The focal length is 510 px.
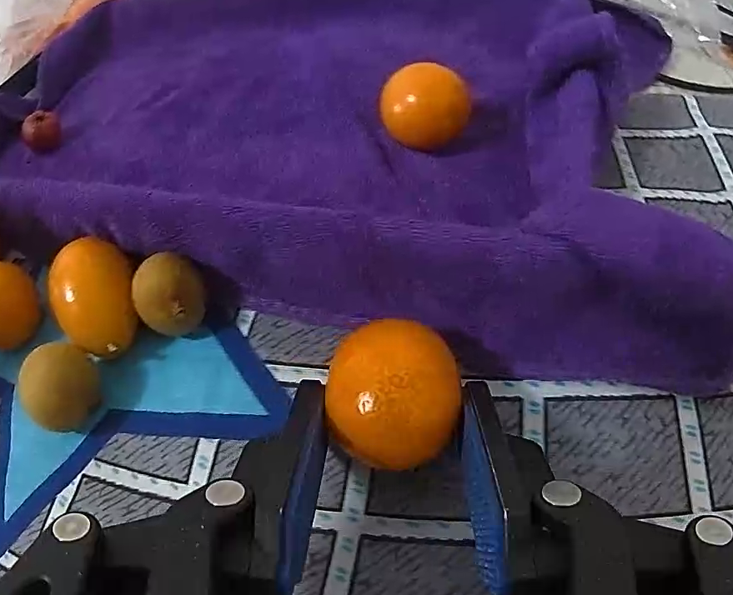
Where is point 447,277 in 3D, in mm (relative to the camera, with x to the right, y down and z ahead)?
(19, -5, 121)

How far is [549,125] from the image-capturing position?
15.7 cm

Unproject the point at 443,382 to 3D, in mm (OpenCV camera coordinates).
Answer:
(16, 18, 109)

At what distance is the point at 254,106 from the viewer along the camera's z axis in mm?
226

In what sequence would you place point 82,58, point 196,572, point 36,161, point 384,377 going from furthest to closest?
point 82,58 → point 36,161 → point 384,377 → point 196,572

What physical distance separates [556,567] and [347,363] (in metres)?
0.062

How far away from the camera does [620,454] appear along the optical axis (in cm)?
11.3

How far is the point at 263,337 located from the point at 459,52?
17.3 centimetres

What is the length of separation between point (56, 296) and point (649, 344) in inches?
6.81

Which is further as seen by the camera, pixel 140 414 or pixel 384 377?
pixel 140 414

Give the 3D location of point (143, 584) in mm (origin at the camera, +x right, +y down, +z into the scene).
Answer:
(-36, 46, 68)

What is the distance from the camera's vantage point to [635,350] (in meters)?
0.117

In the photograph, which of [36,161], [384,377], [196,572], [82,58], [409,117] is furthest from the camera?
[82,58]

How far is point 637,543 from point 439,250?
77 millimetres

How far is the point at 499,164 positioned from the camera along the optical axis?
0.174 m

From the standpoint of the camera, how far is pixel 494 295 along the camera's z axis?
0.394ft

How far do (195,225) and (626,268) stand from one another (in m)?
0.114

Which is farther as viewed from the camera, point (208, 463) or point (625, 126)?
point (625, 126)

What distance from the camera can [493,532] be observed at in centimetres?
7.7

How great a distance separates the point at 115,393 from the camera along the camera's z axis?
0.146 m

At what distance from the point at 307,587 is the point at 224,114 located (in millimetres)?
201

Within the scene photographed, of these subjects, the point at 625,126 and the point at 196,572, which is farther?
the point at 625,126

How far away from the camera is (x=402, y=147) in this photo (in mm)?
187
